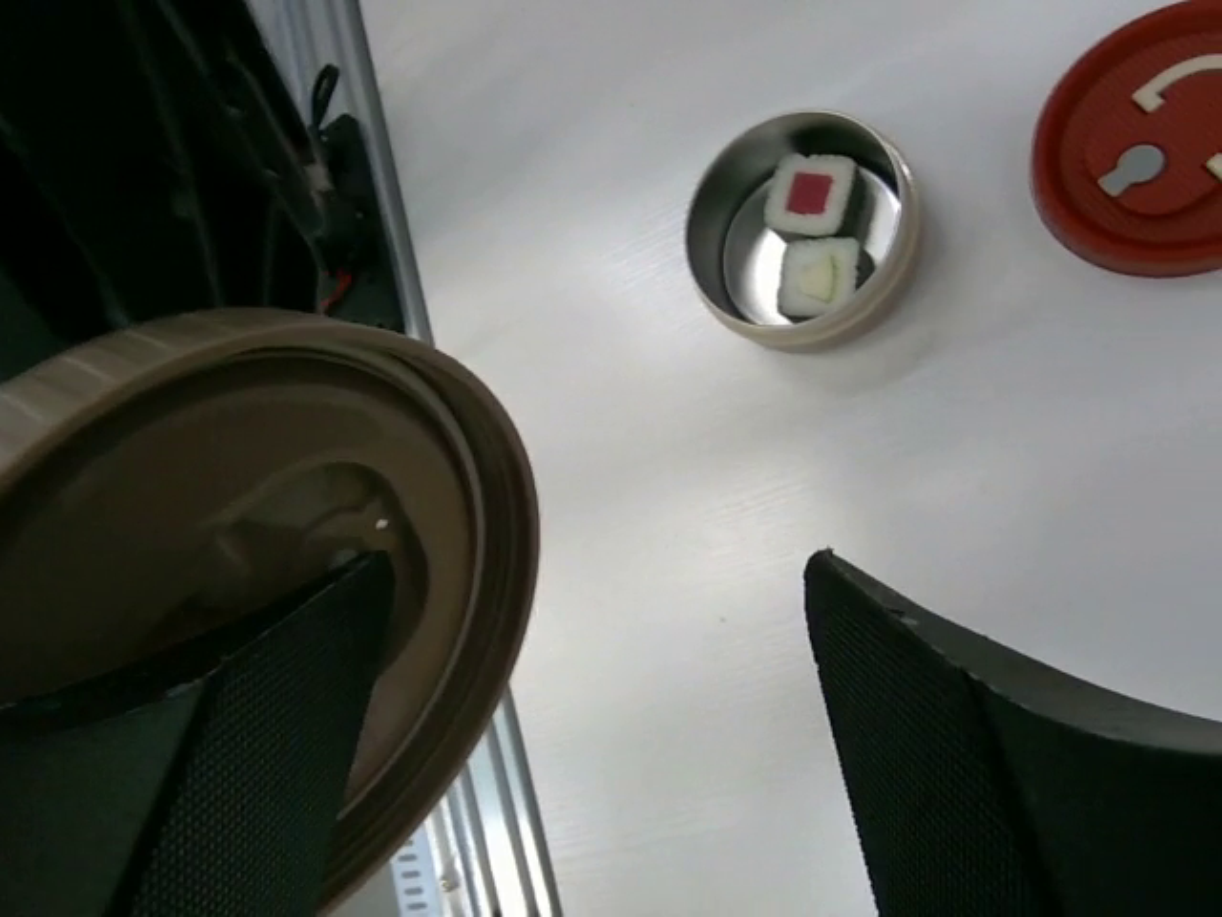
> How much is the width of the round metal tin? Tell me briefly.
0.12 m or so.
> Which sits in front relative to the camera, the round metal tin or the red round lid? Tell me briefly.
That's the red round lid.
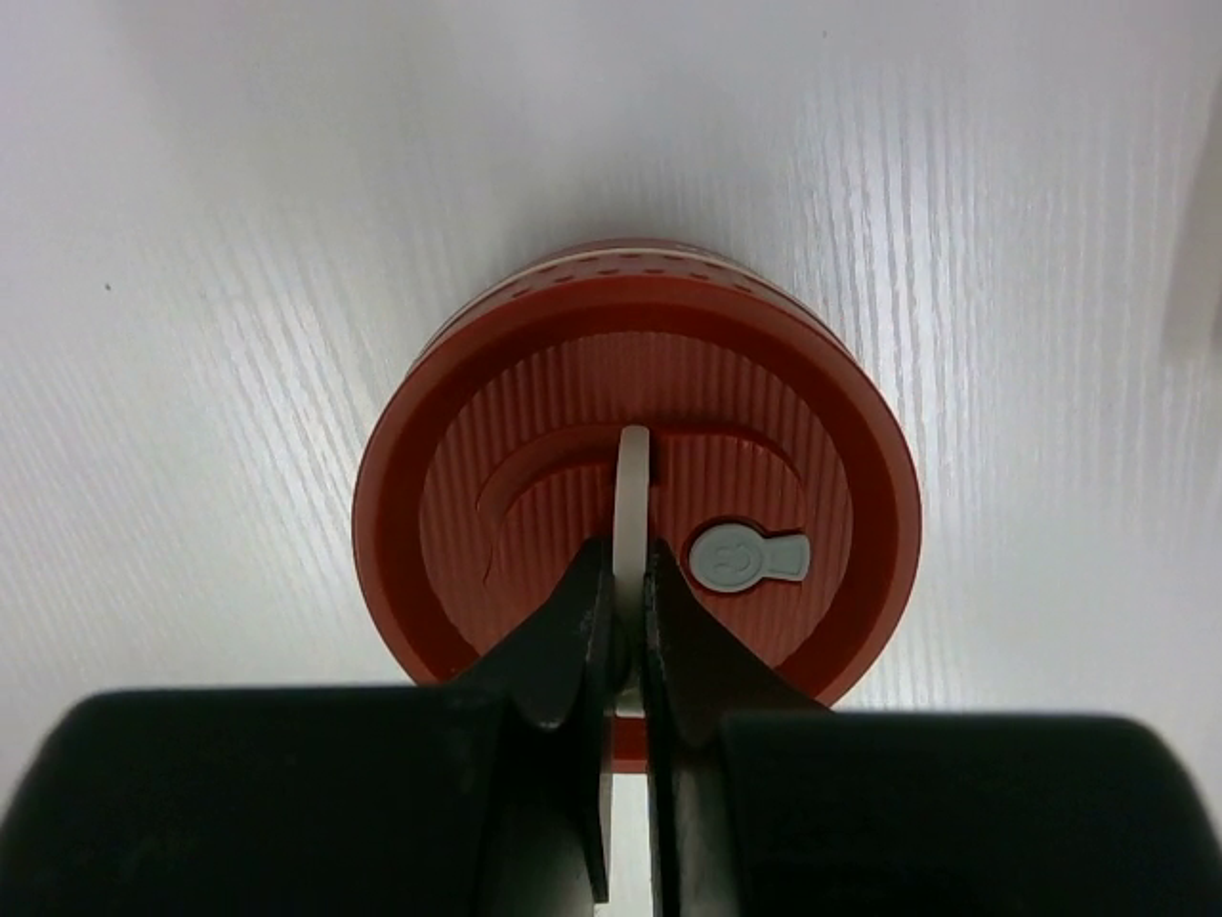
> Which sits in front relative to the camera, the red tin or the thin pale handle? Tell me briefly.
That's the thin pale handle.
